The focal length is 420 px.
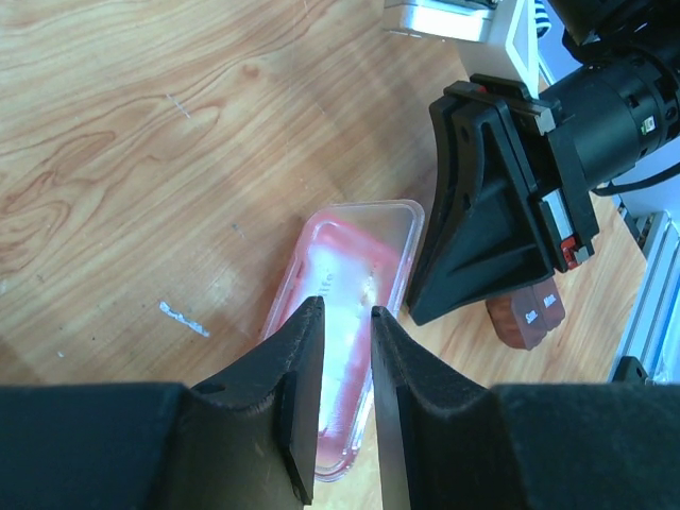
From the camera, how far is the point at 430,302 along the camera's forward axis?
0.236m

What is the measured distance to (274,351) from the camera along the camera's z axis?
0.315ft

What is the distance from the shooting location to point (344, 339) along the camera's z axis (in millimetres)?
223

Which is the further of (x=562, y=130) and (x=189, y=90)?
(x=189, y=90)

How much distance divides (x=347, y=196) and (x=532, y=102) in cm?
11.1

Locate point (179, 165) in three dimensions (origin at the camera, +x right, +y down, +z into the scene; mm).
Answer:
(-80, -44, 196)

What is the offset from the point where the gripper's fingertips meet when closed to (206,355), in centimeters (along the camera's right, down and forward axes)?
(-6.4, 2.6, 4.1)

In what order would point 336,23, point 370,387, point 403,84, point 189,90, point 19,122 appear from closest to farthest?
point 19,122 → point 189,90 → point 370,387 → point 336,23 → point 403,84

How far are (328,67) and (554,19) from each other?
0.311m

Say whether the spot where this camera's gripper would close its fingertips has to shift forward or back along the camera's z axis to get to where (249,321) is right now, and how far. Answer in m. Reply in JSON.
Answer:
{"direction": "forward", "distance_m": 0.055}

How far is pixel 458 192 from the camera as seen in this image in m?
0.209

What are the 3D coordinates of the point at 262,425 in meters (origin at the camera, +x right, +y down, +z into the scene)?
(-0.011, 0.021, 0.053)

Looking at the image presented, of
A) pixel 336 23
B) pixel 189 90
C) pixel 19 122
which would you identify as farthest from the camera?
pixel 336 23

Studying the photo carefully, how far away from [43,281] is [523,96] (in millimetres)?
211

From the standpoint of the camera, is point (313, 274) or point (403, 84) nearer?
point (313, 274)

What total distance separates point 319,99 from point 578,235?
0.525 ft

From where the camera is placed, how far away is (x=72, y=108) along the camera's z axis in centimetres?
17.5

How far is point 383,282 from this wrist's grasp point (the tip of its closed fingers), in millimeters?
87

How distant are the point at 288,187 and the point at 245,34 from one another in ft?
0.285

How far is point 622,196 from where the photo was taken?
50.9cm

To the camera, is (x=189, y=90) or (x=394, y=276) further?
(x=394, y=276)

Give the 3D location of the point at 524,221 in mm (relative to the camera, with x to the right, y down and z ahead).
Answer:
(89, -19, 207)

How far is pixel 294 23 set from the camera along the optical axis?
24.3 centimetres

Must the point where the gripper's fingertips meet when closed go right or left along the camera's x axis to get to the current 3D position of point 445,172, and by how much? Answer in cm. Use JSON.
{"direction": "right", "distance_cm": 5.4}

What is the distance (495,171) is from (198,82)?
153 mm

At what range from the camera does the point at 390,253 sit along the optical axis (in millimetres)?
233

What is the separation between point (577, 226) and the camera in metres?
0.198
